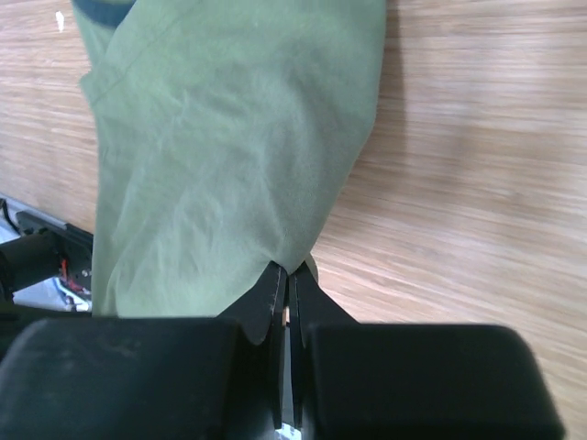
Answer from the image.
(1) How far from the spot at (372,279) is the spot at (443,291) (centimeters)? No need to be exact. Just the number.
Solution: 4
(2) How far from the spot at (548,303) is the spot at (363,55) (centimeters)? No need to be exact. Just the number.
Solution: 15
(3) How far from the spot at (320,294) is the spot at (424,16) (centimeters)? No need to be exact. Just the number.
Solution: 14
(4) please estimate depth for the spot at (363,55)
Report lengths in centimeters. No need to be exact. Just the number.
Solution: 18
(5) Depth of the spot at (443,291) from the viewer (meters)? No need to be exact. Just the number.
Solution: 0.20
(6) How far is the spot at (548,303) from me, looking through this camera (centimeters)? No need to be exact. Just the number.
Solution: 18
